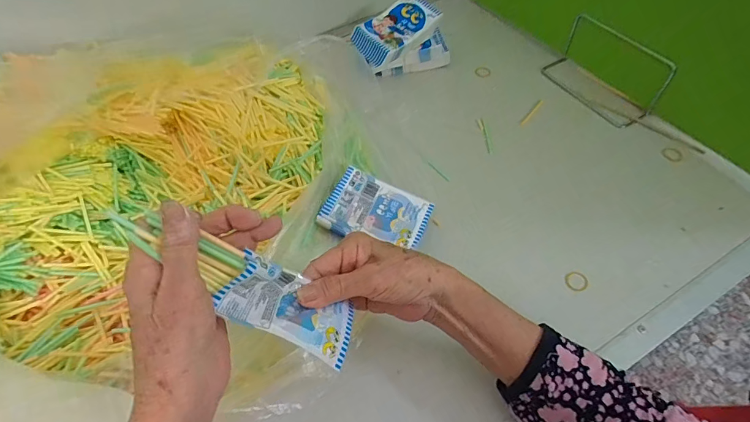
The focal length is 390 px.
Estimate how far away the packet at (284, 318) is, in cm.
28.2
